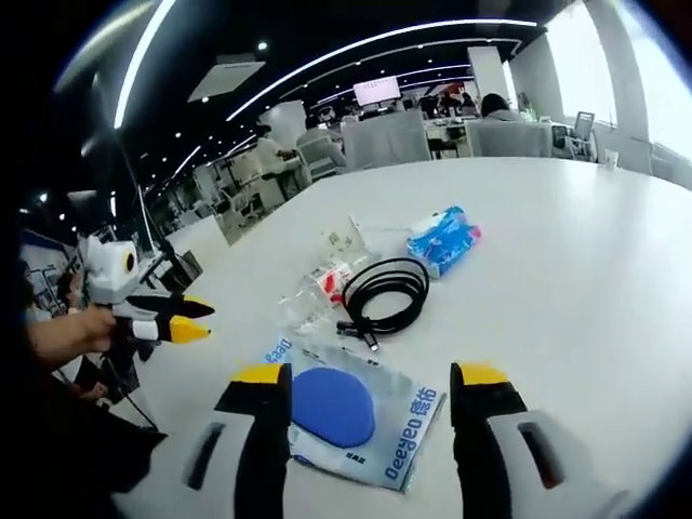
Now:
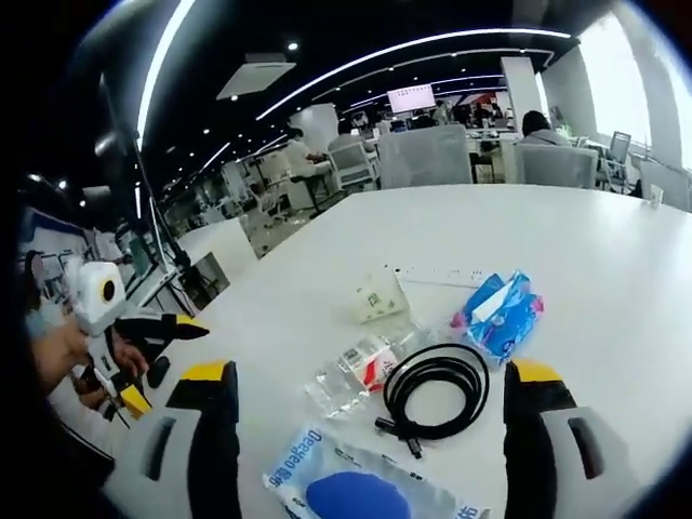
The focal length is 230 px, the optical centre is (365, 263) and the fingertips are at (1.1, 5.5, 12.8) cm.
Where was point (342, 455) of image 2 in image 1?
[308, 355]
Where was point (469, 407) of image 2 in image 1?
[415, 304]
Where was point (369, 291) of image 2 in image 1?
[329, 232]
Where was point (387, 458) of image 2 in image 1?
[347, 350]
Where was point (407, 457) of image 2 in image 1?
[364, 350]
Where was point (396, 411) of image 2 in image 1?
[354, 313]
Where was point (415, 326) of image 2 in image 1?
[368, 251]
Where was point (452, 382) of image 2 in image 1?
[400, 290]
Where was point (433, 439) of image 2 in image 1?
[387, 334]
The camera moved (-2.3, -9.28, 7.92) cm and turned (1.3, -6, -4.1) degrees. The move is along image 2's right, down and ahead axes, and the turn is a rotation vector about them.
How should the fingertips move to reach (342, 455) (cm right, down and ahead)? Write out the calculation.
Match in image 1: (308, 355)
Lens distortion: too large to triangulate
Estimated depth: about 18.3 cm
Right of the camera: about -2.6 cm
Down from the camera: about 20.8 cm
From the fingertips = (right, down, depth) - fingertips = (-2.6, 20.8, 18.3) - (1.1, 5.5, 12.8) = (-3.7, 15.3, 5.5) cm
Is that point where the fingertips would close? no
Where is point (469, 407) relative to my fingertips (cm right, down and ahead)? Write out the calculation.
Match in image 1: (415, 304)
Lens distortion: too large to triangulate
Estimated depth: about 18.9 cm
Right of the camera: about 10.9 cm
Down from the camera: about 15.1 cm
From the fingertips = (right, down, depth) - fingertips = (10.9, 15.1, 18.9) - (1.1, 5.5, 12.8) = (9.8, 9.6, 6.1) cm
Is that point where the fingertips would close? no
